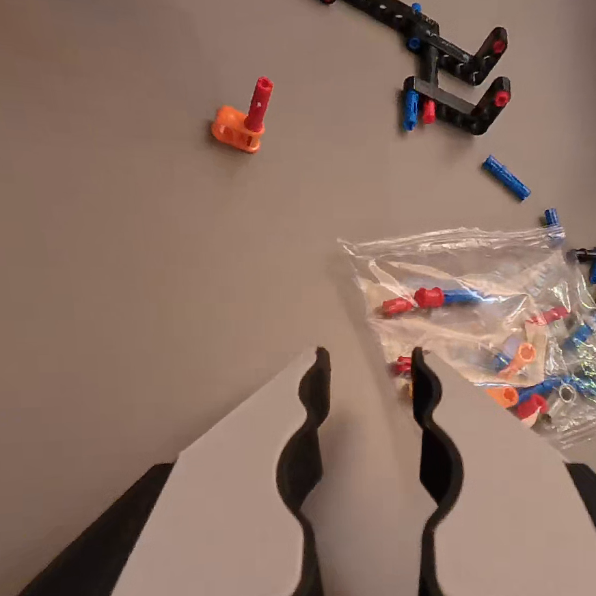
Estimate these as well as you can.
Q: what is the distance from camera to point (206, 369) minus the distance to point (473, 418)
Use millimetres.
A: 55
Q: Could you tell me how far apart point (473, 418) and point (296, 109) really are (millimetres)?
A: 150
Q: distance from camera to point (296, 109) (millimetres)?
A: 217
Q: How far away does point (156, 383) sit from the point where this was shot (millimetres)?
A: 147
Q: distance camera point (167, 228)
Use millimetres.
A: 172
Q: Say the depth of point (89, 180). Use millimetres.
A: 171
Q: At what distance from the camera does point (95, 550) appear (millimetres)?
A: 76
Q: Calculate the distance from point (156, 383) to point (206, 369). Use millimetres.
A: 14
